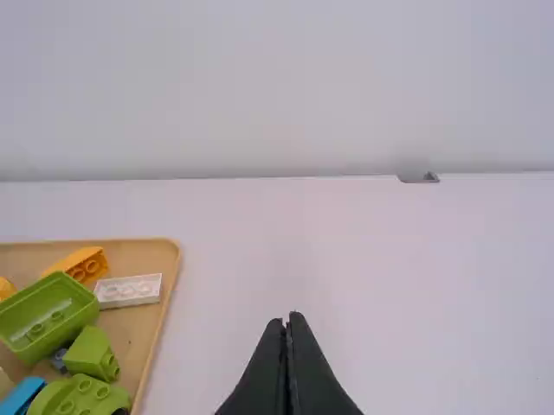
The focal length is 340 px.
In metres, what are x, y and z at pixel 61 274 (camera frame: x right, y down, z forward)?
(-0.203, 0.058, 0.305)

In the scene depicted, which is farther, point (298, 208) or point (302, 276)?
point (298, 208)

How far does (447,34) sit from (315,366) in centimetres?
56.0

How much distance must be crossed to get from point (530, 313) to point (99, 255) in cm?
44.8

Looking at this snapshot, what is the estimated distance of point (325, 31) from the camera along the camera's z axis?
477 mm

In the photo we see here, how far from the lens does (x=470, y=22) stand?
479 mm

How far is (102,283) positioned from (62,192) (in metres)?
0.260

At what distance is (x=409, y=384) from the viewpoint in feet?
0.894

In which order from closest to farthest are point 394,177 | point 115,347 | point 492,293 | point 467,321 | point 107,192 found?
1. point 115,347
2. point 467,321
3. point 492,293
4. point 107,192
5. point 394,177

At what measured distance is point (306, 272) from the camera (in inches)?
14.89

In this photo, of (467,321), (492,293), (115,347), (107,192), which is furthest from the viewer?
(107,192)

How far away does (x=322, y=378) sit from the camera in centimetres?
6.1

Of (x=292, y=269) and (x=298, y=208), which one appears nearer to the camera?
(x=292, y=269)

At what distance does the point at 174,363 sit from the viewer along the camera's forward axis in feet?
0.936

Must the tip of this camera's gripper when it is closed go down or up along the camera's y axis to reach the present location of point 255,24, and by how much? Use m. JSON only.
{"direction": "up", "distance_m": 0.294}

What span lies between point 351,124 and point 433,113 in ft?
0.444

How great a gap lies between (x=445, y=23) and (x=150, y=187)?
0.504 m

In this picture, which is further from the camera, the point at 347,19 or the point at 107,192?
the point at 107,192

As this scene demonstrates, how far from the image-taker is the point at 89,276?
1.174 ft

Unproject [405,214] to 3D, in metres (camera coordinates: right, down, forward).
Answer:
(0.171, 0.006, 0.476)

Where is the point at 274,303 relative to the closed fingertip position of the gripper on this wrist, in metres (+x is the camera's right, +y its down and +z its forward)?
(-0.010, 0.059, 0.247)

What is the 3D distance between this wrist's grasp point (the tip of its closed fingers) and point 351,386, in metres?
0.213

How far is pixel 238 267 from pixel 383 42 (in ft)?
1.251

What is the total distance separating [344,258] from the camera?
0.398 m

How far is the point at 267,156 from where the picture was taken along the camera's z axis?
57.5 centimetres

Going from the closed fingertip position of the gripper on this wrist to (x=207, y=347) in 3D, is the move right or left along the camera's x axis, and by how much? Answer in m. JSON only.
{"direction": "left", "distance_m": 0.069}

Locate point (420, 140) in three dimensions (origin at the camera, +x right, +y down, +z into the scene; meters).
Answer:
(0.231, -0.120, 0.574)
